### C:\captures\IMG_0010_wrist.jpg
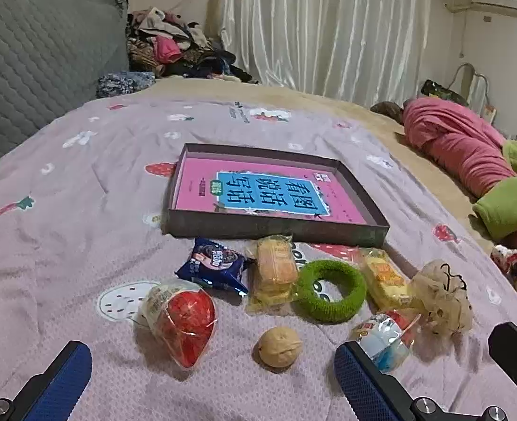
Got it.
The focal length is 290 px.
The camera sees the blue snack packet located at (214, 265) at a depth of 27 centimeters.
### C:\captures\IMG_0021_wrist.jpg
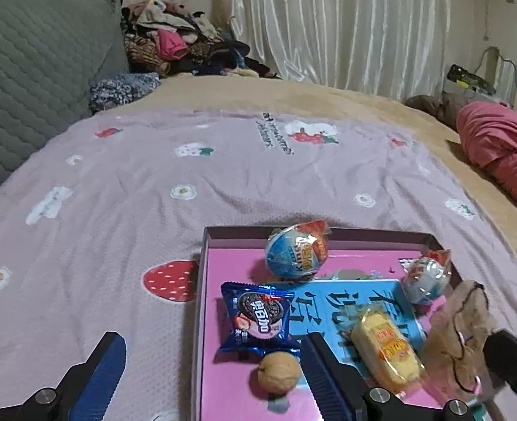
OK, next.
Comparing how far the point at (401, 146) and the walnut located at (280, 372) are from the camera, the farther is the point at (401, 146).
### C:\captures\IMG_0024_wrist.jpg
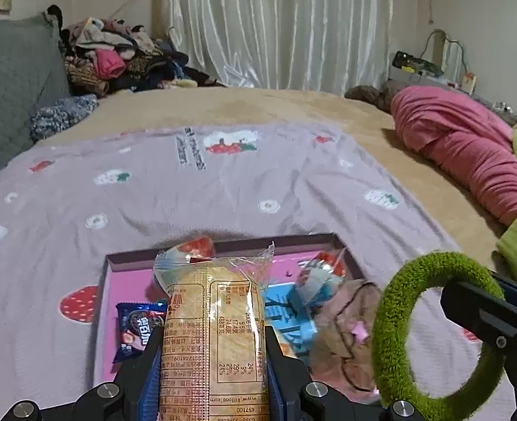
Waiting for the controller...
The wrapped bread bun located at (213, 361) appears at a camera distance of 9 centimeters.
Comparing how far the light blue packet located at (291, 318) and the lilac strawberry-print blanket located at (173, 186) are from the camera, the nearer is the light blue packet.
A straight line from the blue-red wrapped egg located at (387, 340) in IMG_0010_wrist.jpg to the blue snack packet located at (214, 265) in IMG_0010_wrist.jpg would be 17 centimeters long.
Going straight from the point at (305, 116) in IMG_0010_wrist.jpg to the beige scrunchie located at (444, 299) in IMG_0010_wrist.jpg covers 83 centimeters.
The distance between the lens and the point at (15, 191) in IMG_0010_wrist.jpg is 34 centimeters.
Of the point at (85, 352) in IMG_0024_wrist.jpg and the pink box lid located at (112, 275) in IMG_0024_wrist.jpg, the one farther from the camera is the pink box lid located at (112, 275) in IMG_0024_wrist.jpg.
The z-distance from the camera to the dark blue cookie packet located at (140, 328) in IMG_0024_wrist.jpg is 25 centimeters.
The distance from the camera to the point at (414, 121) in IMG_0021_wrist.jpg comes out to 108 centimeters.
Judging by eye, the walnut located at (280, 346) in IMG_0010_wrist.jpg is 20 centimeters from the camera.
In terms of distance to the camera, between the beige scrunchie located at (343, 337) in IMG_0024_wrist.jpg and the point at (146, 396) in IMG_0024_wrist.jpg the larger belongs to the beige scrunchie located at (343, 337) in IMG_0024_wrist.jpg.
